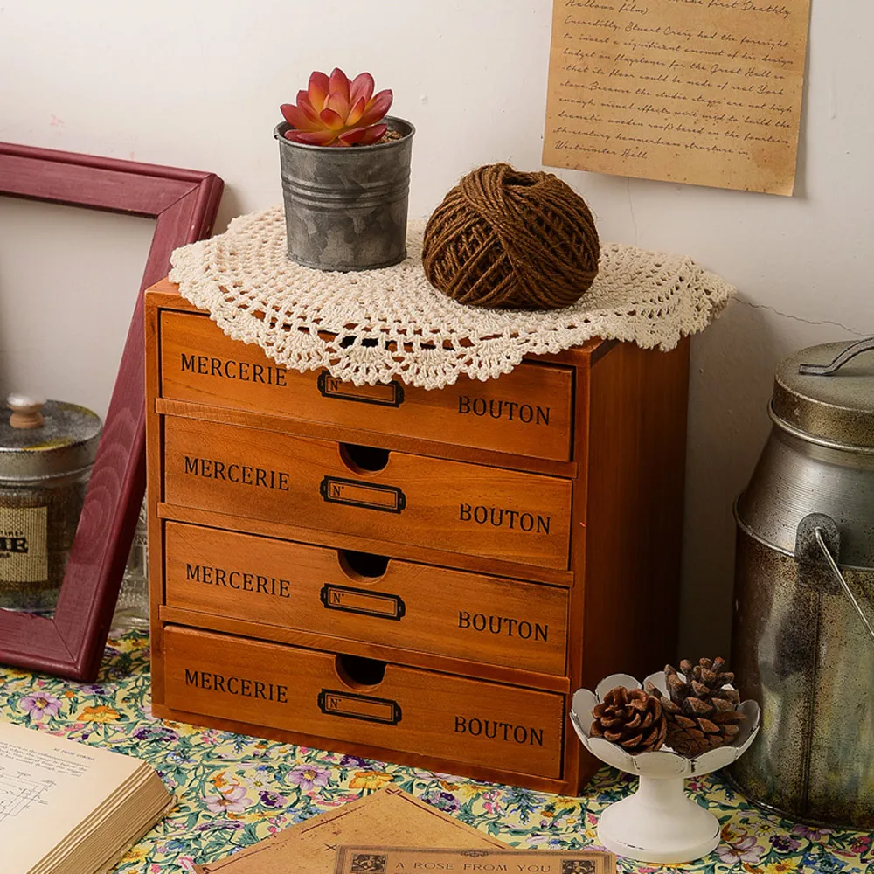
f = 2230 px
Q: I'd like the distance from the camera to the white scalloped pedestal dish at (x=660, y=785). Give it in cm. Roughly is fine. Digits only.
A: 117
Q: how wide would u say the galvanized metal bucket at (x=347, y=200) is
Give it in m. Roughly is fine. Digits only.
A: 0.08
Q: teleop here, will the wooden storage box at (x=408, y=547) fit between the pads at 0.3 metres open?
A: yes
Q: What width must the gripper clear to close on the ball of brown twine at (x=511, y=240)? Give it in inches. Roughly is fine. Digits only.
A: 4
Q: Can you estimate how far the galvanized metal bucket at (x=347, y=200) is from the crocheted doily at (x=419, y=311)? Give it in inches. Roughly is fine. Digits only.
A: 3
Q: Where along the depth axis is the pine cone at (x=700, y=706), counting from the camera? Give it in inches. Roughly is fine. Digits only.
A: 45
